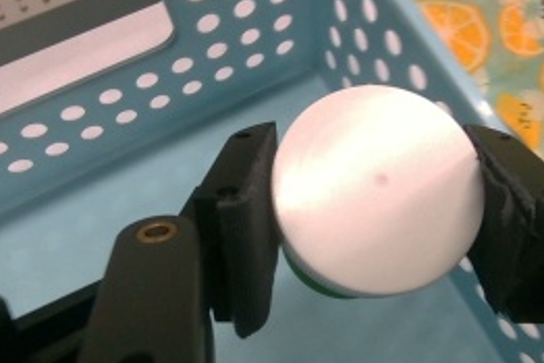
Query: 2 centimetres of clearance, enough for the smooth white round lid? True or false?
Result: false
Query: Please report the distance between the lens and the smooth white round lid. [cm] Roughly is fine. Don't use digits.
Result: eight centimetres
